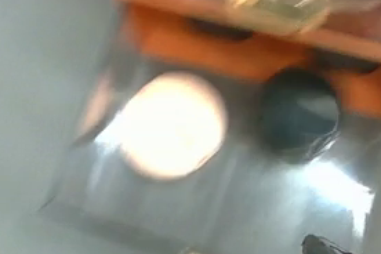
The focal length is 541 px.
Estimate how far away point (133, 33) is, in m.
0.350
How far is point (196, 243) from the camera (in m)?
0.315
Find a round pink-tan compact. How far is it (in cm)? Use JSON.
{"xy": [169, 126], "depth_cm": 31.0}
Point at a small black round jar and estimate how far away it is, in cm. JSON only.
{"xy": [297, 113], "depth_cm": 29.1}
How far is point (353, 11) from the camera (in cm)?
23.3
